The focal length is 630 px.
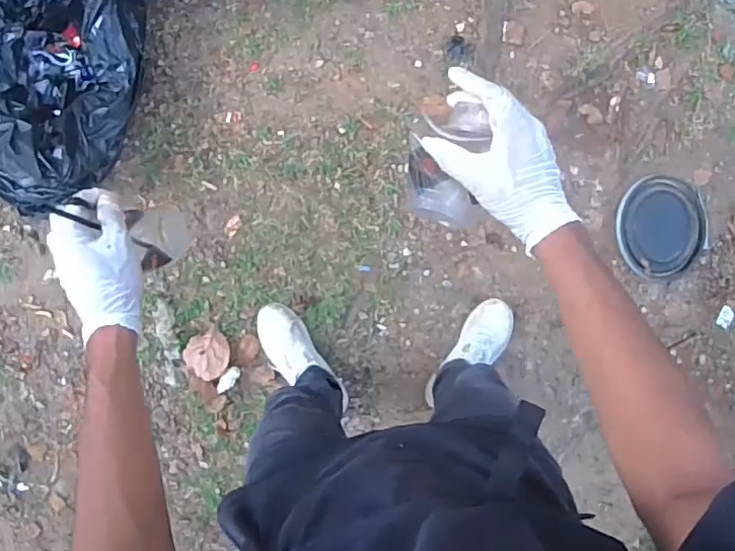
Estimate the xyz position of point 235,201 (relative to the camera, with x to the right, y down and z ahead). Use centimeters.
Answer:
(-32.0, -17.7, 147.9)

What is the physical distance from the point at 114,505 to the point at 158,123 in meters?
1.217

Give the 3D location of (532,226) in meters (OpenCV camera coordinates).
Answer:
(0.141, -0.042, 0.522)

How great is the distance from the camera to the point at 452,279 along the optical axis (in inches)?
59.68

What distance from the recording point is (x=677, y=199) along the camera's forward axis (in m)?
1.505

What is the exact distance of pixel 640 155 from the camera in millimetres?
1524

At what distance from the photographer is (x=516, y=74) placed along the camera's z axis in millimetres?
1489

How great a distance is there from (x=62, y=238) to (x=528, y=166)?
423mm

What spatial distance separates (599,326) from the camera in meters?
0.469

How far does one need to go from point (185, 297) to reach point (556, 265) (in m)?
1.140

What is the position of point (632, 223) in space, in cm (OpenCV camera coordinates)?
(68.3, -13.0, 150.3)

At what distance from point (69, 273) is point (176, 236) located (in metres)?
0.145

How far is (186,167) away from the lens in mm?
1462

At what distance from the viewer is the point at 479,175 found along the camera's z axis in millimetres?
530

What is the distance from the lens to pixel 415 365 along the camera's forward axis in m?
1.547

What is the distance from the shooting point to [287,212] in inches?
58.31

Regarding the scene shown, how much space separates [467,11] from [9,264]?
1.377 m

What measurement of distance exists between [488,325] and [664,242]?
1.771 ft
